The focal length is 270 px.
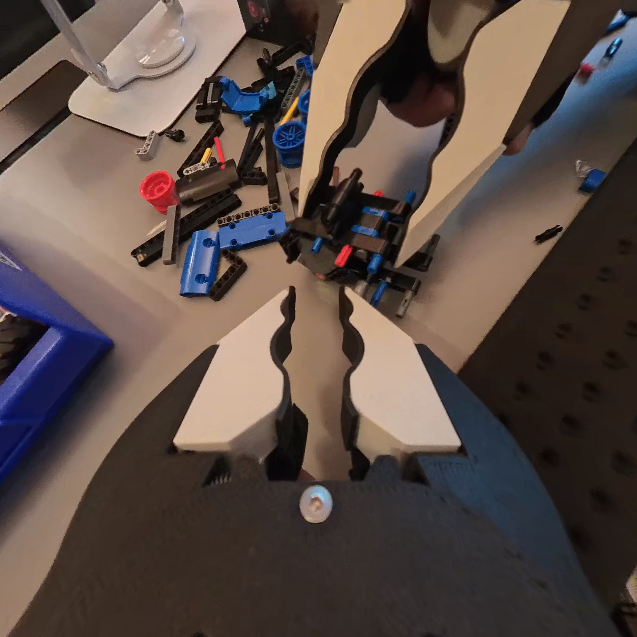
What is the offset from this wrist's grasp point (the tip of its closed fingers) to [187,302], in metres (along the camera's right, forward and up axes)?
(-0.105, 0.063, -0.003)

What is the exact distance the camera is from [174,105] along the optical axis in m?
0.286

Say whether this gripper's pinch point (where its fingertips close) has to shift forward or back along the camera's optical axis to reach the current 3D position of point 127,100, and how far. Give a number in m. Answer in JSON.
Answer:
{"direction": "forward", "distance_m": 0.150}

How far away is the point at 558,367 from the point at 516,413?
34 millimetres

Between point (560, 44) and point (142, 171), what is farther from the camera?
point (142, 171)

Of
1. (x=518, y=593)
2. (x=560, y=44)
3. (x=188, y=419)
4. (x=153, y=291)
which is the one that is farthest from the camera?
(x=153, y=291)

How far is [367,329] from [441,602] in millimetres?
73

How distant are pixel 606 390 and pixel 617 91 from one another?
0.240 m

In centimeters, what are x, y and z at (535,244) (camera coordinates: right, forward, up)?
(14.8, 18.2, 5.0)

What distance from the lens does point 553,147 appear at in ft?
0.661

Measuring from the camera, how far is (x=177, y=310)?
21.3 cm

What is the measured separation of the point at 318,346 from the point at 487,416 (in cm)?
12.5

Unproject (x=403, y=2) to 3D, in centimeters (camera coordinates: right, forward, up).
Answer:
(3.2, 10.0, 11.8)

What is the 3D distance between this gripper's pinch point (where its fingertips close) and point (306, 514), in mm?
114

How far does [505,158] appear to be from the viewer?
0.206 meters

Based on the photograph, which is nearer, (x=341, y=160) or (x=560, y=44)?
(x=560, y=44)

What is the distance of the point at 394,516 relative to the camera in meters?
0.047

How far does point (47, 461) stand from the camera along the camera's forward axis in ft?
0.631

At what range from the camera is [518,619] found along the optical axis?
0.122ft

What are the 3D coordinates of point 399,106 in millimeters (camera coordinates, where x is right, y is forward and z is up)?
(46, 152, 121)

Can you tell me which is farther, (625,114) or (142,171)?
(142,171)

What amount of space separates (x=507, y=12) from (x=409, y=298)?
0.116 metres

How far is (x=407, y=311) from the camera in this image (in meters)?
0.183

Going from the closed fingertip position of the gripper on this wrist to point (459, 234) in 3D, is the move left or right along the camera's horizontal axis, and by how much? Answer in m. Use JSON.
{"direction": "right", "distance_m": 0.102}

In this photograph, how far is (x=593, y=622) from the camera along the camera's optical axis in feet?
0.130

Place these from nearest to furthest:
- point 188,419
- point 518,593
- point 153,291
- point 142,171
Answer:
point 518,593, point 188,419, point 153,291, point 142,171
